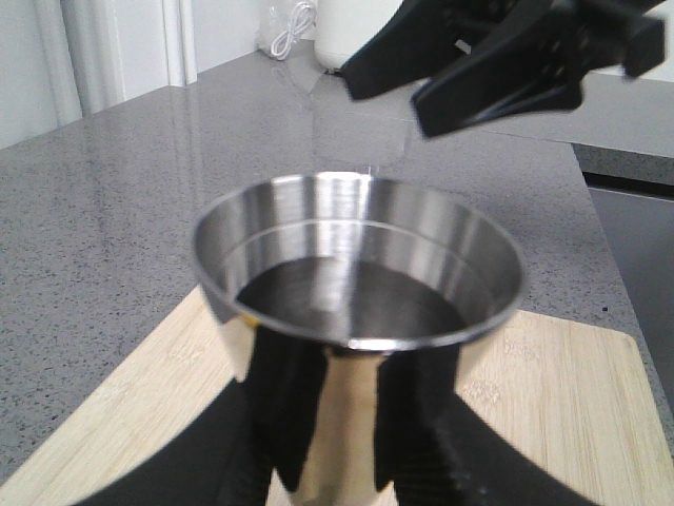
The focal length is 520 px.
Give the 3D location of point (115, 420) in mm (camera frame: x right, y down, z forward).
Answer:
(-104, 88, 246)

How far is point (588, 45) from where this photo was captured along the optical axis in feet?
0.717

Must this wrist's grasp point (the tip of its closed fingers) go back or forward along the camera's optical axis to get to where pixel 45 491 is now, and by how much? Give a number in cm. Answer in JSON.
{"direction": "forward", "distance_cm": 9.7}

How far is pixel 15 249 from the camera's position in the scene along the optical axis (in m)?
0.403

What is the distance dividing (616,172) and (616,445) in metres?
0.584

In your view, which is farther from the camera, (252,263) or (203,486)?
(252,263)

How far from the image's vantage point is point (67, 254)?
0.401m

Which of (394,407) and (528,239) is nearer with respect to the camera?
(394,407)

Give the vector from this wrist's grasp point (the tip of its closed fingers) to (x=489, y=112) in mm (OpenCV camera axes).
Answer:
(67, -85, 113)

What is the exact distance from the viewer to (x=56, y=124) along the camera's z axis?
2.119 feet

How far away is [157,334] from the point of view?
0.301 metres

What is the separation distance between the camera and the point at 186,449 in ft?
0.236

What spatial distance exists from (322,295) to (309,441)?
0.030 meters

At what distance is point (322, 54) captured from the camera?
0.999 metres

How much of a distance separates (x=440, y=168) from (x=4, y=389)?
48.3 centimetres

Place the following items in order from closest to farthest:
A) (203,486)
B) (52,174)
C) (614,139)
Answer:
(203,486) → (52,174) → (614,139)

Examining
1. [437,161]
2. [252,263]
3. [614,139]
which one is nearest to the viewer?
[252,263]

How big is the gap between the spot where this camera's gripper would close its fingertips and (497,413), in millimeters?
182

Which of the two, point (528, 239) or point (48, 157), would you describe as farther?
point (48, 157)

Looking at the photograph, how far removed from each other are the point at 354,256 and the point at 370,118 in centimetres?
70.1

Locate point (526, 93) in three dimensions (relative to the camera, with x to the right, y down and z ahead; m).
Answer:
(0.083, -0.061, 0.230)

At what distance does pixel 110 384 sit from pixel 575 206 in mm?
476

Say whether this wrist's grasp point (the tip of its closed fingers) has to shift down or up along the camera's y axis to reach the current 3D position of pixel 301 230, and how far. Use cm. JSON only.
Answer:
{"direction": "up", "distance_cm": 3.3}

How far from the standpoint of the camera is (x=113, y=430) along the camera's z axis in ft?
0.790

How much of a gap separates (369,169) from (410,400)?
546 millimetres

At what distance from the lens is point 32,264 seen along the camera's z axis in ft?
1.270

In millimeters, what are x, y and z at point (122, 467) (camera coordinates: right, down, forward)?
(-92, 101, 225)
